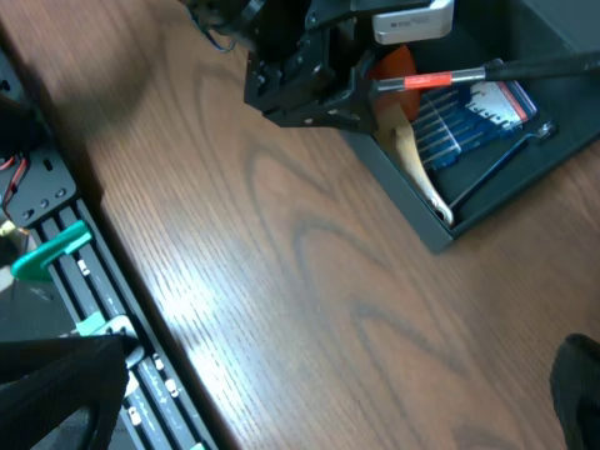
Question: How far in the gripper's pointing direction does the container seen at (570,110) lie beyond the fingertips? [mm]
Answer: 307 millimetres.

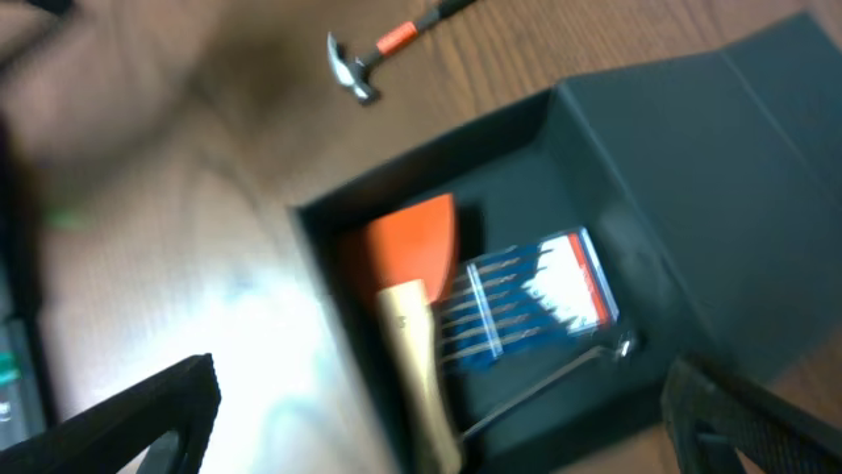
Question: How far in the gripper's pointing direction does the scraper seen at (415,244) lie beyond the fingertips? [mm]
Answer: 192 millimetres.

